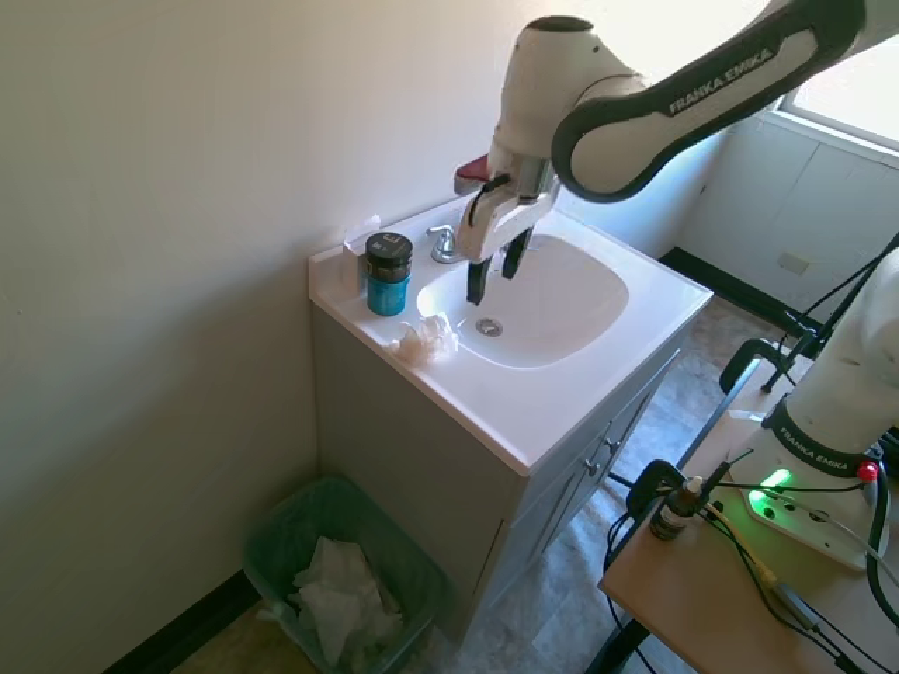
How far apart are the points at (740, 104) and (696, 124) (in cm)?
3.6
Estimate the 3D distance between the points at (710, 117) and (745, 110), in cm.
2.7
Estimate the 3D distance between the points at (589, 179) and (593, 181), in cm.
0.5
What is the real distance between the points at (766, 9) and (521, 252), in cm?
40.3
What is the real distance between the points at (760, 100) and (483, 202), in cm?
28.0
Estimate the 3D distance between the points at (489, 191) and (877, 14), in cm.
35.7
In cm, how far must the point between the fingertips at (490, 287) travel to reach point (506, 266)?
4.4
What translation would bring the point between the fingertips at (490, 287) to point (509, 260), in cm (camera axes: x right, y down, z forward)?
2.7, -4.0, 0.8
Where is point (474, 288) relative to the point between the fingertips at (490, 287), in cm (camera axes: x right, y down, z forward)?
-2.6, 0.6, -5.0
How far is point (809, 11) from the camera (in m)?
0.43
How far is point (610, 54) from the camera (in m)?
0.57
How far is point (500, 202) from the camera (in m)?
0.64
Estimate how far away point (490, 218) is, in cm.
63.3
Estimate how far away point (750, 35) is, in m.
0.45
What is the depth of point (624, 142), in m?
0.50
